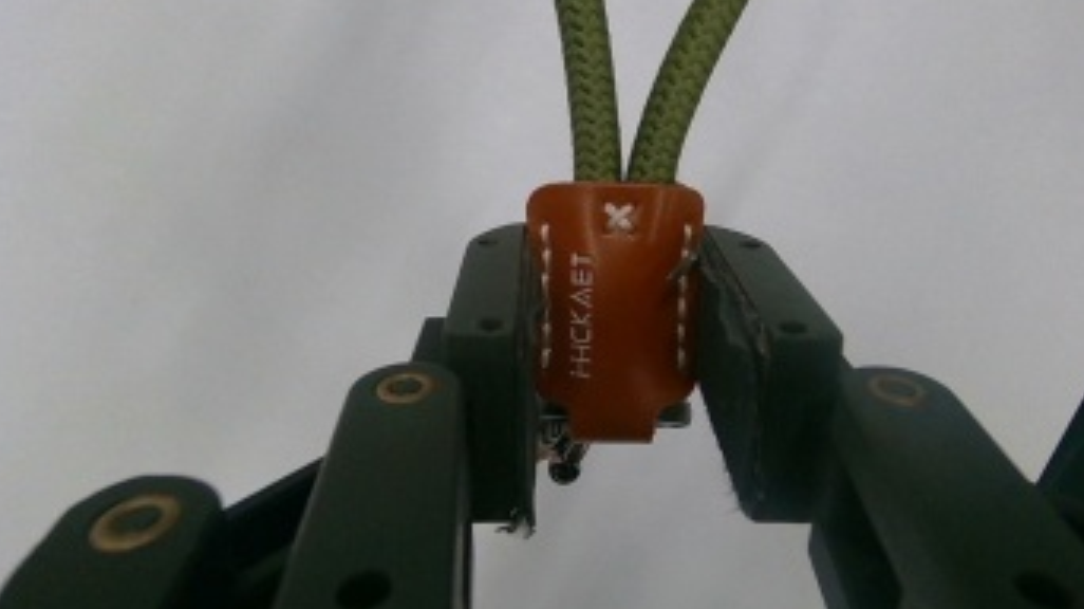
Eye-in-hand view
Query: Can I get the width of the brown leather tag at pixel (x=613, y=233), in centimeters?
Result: roughly 2.2 centimeters
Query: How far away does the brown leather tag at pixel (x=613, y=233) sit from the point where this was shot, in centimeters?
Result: Estimated at 9.5 centimeters.
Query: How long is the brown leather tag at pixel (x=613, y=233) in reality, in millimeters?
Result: It measures roughly 36 millimeters.
